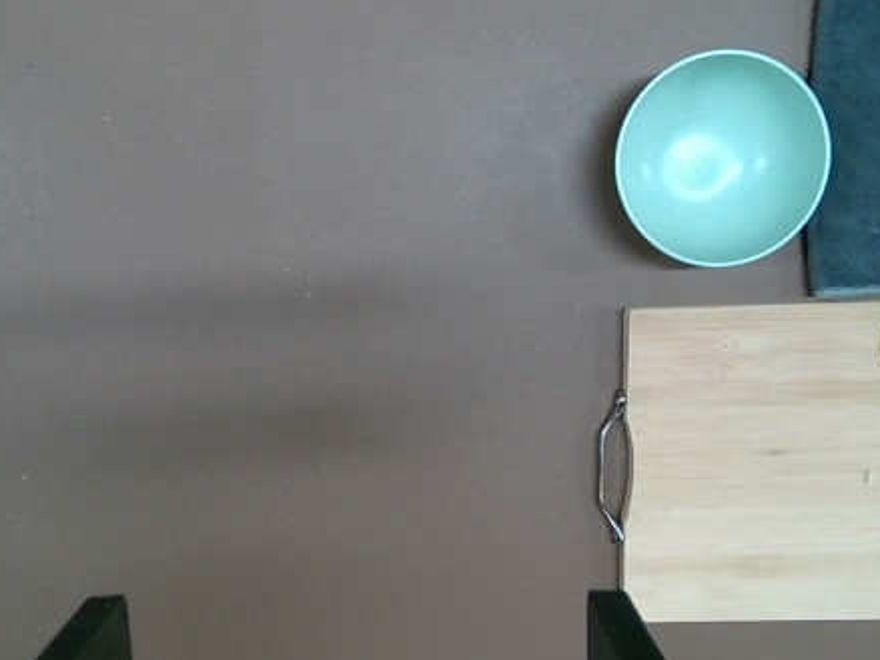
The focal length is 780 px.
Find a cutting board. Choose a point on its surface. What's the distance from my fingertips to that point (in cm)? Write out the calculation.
Where the fingertips would meet: at (360, 604), depth ≈ 16.4 cm
Cutting board: at (800, 474), depth ≈ 55.5 cm
Forward = object depth − fingertip depth = 55.5 − 16.4 = 39.1 cm
Right of the fingertips ≈ 29.1 cm
Down from the fingertips ≈ 5.0 cm
Distance = √(forward² + right² + down²) = √(39.1² + 29.1² + 5.0²) = 49.0 cm
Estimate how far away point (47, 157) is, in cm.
54.9
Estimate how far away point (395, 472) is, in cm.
57.7
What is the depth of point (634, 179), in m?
0.52
